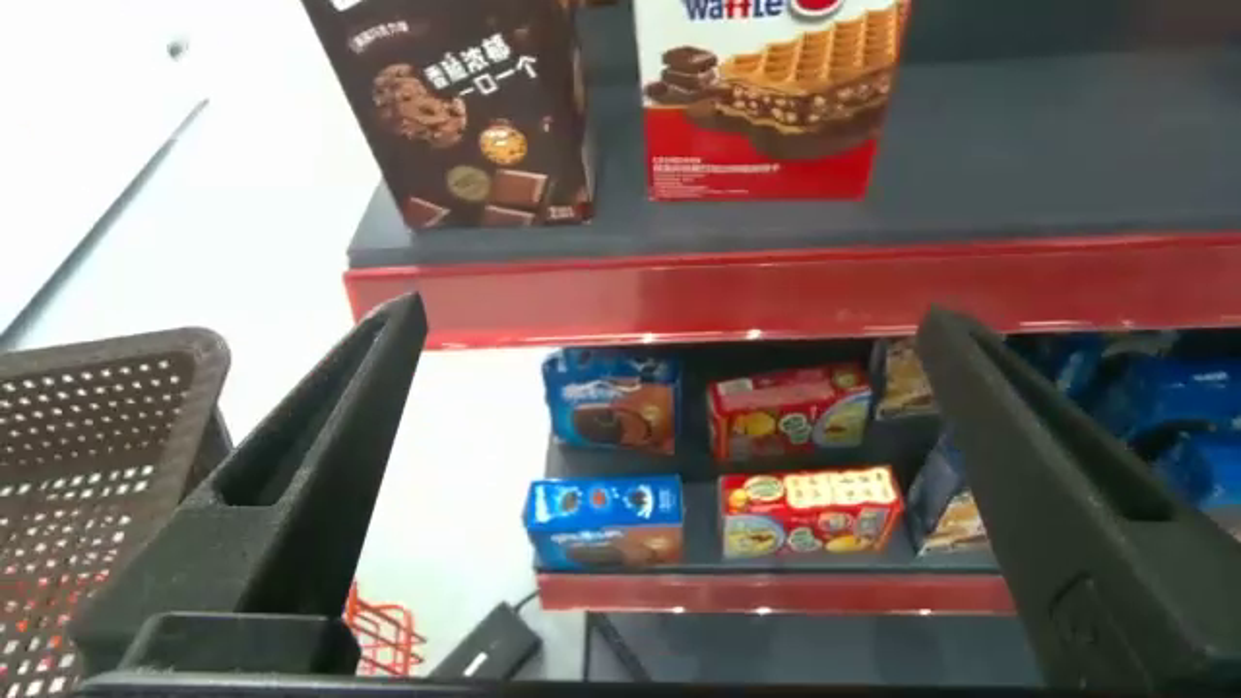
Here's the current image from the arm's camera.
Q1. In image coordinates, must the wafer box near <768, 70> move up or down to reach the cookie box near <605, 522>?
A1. down

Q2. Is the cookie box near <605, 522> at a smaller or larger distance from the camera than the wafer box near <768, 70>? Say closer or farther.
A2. farther

